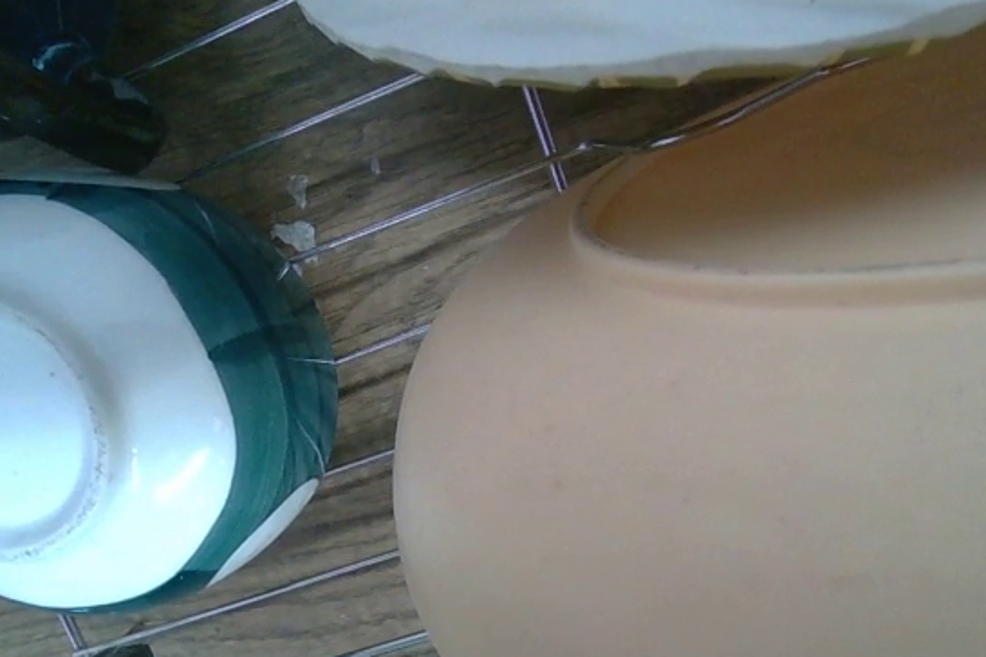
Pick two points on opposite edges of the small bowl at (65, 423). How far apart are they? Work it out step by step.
Physical size ≈ 9.6 cm
Edges: (119, 183), (119, 609)
Size in pixels = 609 − 183 = 426 px
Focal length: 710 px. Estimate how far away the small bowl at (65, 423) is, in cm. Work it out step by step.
Depth = focal length × physical size ÷ size in pixels = 710 × 9.6 ÷ 426 = 16.0 cm
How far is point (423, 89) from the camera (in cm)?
20.6
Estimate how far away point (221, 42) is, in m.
0.21
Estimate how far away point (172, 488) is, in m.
0.15
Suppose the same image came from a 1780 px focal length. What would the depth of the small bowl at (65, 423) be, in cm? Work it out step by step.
Depth = focal length × physical size ÷ size in pixels = 1780 × 9.6 ÷ 426 = 40.1 cm
